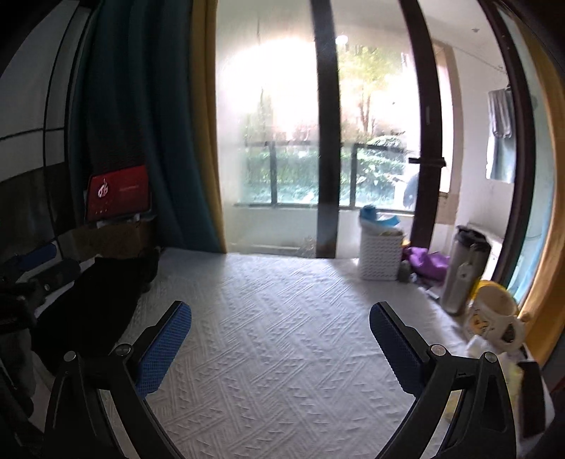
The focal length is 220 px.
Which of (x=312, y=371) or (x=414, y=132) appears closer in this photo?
(x=312, y=371)

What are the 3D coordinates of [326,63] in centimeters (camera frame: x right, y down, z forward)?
(13.2, -50.3, 44.9)

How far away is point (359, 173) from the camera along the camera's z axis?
564 mm

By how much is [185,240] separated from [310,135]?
48.9 cm

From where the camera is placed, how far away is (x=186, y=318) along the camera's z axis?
3.90 inches

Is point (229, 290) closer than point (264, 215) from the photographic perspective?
Yes

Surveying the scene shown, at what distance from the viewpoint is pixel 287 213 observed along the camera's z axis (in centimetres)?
65.6

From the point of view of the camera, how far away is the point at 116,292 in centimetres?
35.2

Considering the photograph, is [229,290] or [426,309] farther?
[229,290]

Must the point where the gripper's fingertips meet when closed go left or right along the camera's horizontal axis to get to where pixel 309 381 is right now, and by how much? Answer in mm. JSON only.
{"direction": "right", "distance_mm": 36}

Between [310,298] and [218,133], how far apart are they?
467 mm

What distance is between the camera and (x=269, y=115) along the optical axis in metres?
0.539

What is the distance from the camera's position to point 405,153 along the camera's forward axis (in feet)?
1.683

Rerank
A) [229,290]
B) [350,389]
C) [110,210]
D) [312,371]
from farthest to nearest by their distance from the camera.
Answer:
[110,210] → [229,290] → [312,371] → [350,389]

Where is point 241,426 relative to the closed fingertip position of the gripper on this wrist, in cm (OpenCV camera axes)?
(-4.4, 17.2, 4.7)

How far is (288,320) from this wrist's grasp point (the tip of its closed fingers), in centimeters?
25.6

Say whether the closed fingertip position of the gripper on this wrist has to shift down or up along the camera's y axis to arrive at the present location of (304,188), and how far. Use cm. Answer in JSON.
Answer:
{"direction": "up", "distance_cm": 18.9}

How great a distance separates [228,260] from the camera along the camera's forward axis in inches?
21.82

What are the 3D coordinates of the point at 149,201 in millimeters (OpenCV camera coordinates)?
(-381, -118, 546)

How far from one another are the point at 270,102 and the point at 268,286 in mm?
490

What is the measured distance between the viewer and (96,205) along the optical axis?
19.65 inches

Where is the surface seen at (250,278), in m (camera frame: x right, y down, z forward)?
(-0.065, 0.082, 0.478)

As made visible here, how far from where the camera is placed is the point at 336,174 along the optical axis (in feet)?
1.876

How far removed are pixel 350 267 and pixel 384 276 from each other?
0.094 meters

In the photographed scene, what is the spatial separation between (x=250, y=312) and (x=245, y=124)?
19.61 inches

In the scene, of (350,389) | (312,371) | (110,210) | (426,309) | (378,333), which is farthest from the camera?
(110,210)

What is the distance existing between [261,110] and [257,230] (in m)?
0.370
